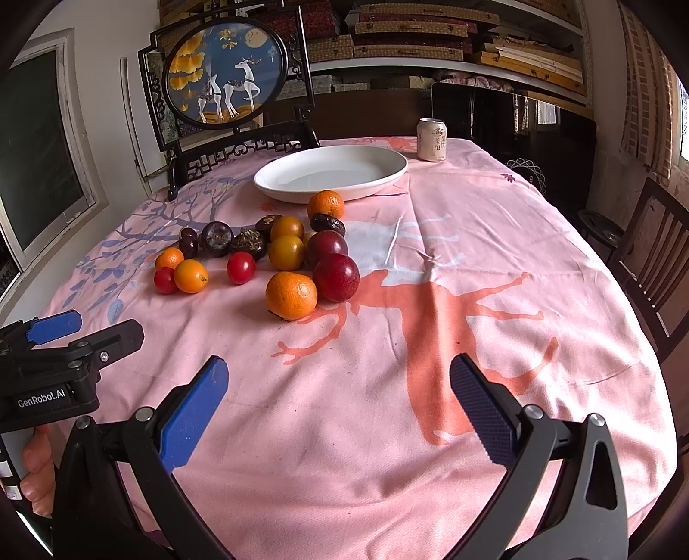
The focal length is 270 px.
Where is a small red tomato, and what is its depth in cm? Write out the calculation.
Location: (240, 265)
Edge pixels: (241, 251), (241, 284)
Size in pixels = 284 − 251 = 33 px
Actual size ≈ 3.2 cm
Depth = focal length × actual size / size in pixels = 270 × 3.2 / 33 = 26.2 cm
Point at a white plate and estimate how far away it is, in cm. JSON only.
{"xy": [357, 172], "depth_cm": 44.3}
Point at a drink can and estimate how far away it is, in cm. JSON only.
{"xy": [431, 131], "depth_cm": 44.9}
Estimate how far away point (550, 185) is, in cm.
97.0
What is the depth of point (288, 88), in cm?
108.6
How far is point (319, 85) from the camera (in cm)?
106.6
